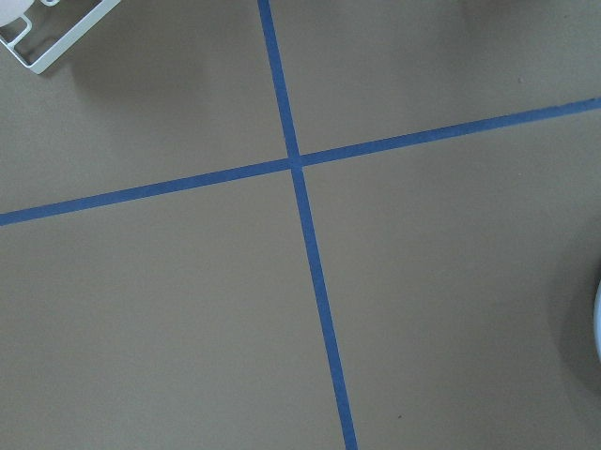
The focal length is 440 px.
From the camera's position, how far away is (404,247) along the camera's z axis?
378 millimetres

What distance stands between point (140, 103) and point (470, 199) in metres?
0.30

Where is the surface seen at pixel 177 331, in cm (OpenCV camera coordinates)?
(-10.7, 9.0, 37.6)

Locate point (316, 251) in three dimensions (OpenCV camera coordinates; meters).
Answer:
(0.014, 0.021, 0.378)

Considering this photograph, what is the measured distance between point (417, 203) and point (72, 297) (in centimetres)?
30.9

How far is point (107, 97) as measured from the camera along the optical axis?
38.4 cm

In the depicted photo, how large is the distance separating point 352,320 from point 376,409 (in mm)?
78

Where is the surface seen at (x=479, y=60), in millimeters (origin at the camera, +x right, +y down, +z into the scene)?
(157, -148, 384)

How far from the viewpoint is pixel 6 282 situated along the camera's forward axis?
0.38m

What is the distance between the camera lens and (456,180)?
0.38 meters

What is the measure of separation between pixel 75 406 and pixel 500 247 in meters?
0.39

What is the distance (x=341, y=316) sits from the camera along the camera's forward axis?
1.234ft

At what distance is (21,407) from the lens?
0.37 metres

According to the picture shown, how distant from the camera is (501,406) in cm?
37.3

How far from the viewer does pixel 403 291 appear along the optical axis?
37.7 cm

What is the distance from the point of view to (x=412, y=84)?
0.38 m

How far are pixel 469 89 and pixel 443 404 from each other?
0.900ft

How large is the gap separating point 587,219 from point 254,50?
0.33m
